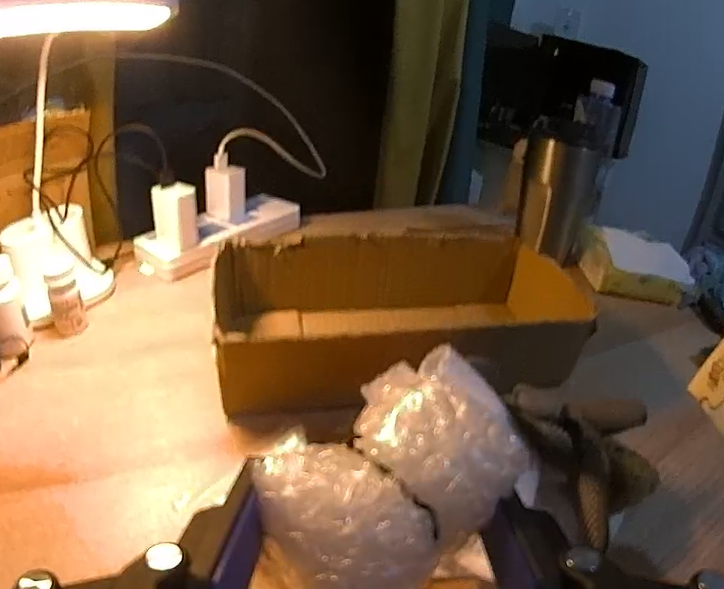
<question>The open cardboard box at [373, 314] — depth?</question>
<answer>390 millimeters</answer>
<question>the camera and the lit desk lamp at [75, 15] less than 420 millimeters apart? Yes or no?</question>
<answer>yes</answer>
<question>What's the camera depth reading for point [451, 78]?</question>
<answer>1019 millimeters</answer>
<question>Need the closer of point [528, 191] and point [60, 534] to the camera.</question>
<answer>point [60, 534]</answer>
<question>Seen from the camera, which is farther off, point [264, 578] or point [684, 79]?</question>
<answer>point [684, 79]</answer>
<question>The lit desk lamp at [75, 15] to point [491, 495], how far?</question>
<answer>349 millimeters</answer>
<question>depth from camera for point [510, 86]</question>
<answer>1559 millimeters</answer>
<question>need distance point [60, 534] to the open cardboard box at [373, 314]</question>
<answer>292 millimeters</answer>
